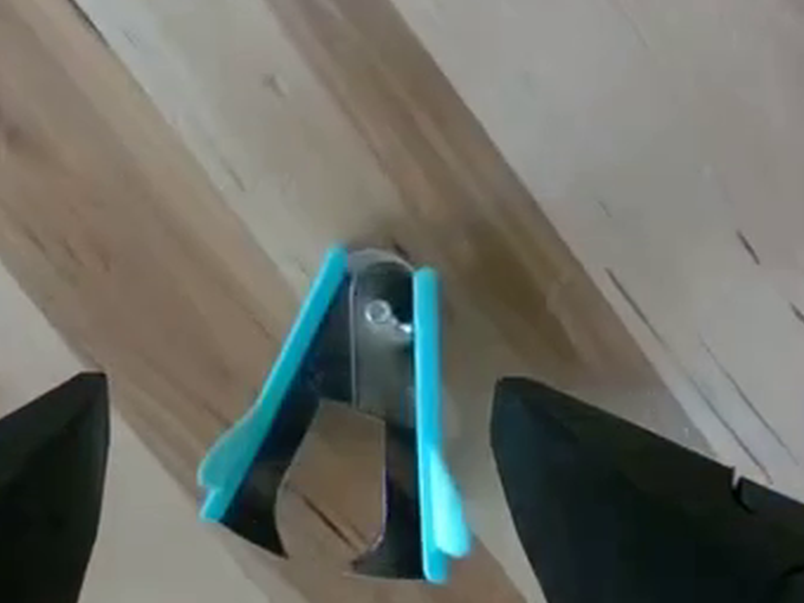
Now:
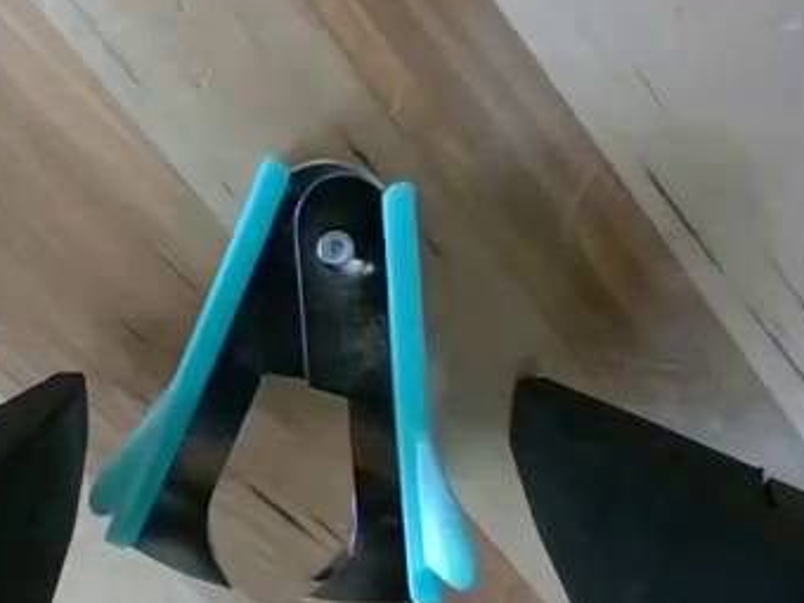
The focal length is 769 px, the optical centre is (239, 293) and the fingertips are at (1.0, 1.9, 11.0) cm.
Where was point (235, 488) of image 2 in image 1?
[292, 491]
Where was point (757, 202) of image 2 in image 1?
[691, 299]
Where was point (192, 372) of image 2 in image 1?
[270, 396]
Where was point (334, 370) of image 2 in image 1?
[374, 399]
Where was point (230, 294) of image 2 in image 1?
[301, 342]
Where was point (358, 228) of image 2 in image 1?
[394, 297]
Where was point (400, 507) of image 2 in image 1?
[418, 502]
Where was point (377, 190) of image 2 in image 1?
[409, 271]
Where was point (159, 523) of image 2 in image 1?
[239, 504]
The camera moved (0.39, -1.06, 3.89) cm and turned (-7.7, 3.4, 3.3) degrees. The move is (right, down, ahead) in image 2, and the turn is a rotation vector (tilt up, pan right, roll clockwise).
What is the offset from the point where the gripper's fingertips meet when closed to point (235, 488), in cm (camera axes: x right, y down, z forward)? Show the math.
In image 1: (292, 491)
Lens distortion: small
With the camera's turn undone = (292, 491) rotated by (7.7, -3.4, -3.3) degrees = (254, 382)
Parallax in y = 382 - 488 = -106 px
Pixels from centre = 382 - 293 = 89 px
Depth = (focal length * move down - pixels from centre * move ahead) / parallax = (769 * (-1.06) - 89 * 3.89) / (-106) = (-815.14 - 346.21) / (-106) = -1161.35 / (-106) = 11.0 cm
Right of the camera = (x - centre x) * depth / focal length = (235 - 239) * 11.0 / 769 = -0.1 cm
Down from the camera = (y - centre y) * depth / focal length = (488 - 293) * 11.0 / 769 = 2.8 cm
From the fingertips = (right, down, depth) - fingertips = (-0.1, 2.8, 11.0) - (1.0, 1.9, 11.0) = (-1.1, 0.9, 0.0) cm
Between the fingers? yes
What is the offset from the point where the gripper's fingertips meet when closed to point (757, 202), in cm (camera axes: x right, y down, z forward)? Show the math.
In image 1: (691, 299)
Lens distortion: small
With the camera's turn undone = (691, 299) rotated by (7.7, -3.4, -3.3) degrees = (632, 172)
Parallax in x = 632 - 757 = -125 px
Pixels from centre = 632 - 239 = 393 px
Depth = (focal length * move right - pixels from centre * move ahead) / parallax = (769 * 0.39 - 393 * 3.89) / (-125) = (299.91 - 1528.77) / (-125) = -1228.86 / (-125) = 9.8 cm
Right of the camera = (x - centre x) * depth / focal length = (757 - 239) * 9.8 / 769 = 6.6 cm
Down from the camera = (y - centre y) * depth / focal length = (202 - 293) * 9.8 / 769 = -1.2 cm
From the fingertips = (right, down, depth) - fingertips = (6.6, -1.2, 9.8) - (1.0, 1.9, 11.0) = (5.6, -3.1, -1.2) cm
Between the fingers? no
